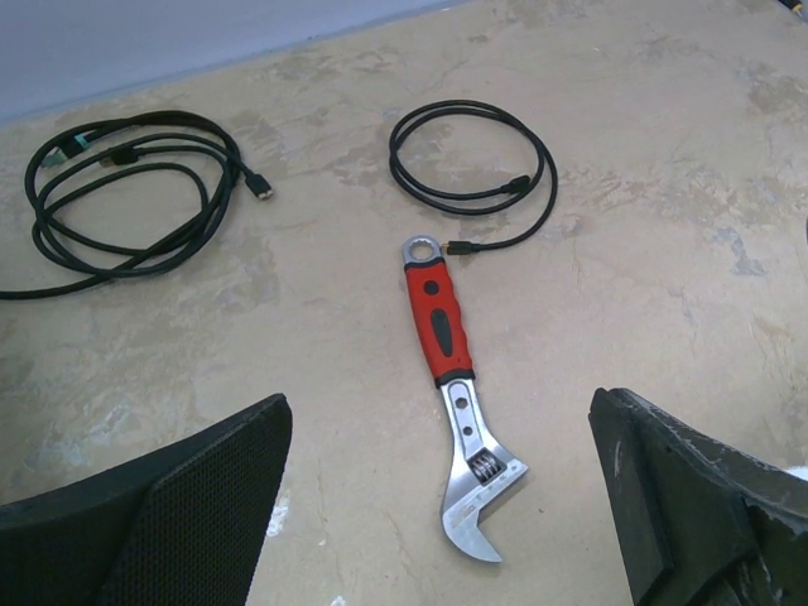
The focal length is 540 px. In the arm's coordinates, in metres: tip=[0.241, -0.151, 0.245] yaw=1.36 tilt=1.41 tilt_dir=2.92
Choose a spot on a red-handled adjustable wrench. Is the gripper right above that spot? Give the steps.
Red-handled adjustable wrench: at (448, 366)
Going straight down, the gripper lands at: (445, 544)
Offset right in the picture ≈ -0.001 m
Offset up in the picture ≈ 0.116 m
Picture right, in the arm's axes = (cos(yaw), sin(yaw)) = (cos(1.36), sin(1.36)) = (0.209, 0.978)
Picture up, in the arm's axes = (-sin(yaw), cos(yaw)) = (-0.978, 0.209)
Move = offset right × picture right + offset up × picture up = -0.001 × (0.209, 0.978) + 0.116 × (-0.978, 0.209) = (-0.114, 0.023) m
Goal = tip + move = (0.241, -0.151) + (-0.114, 0.023) = (0.127, -0.128) m
Distance to move = √((-0.114)² + 0.023²) = 0.116 m
Lined up (within 0.02 m)? 0.116 ≥ 0.02, so no
